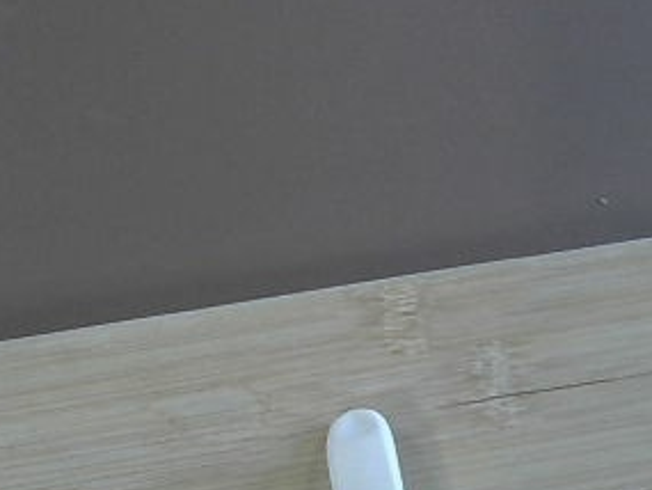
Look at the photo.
More than 170 millimeters between the camera and the surface at (10,99)?
(A) Yes (B) No
=> (A)
distance from camera to the surface at (650,417)?
(A) 191 millimeters (B) 277 millimeters (C) 583 millimeters (D) 402 millimeters
=> (B)
Based on this photo, what's the distance between the surface at (570,225) and the surface at (10,99)?
(A) 274 millimeters (B) 154 millimeters
=> (B)
At what distance from the camera does the surface at (481,486) appear?
(A) 570 millimeters (B) 274 millimeters (C) 1188 millimeters (D) 131 millimeters
=> (B)
If I'm looking through this camera, how far away is the surface at (197,385)?
(A) 388 millimeters (B) 269 millimeters
=> (B)
How far does the surface at (383,392) lie from the point of view of this shot?
(A) 125 millimeters (B) 273 millimeters (C) 57 millimeters
=> (B)
Would the surface at (570,225) be more than 700 millimeters from the camera in this shot?
(A) Yes (B) No
=> (B)
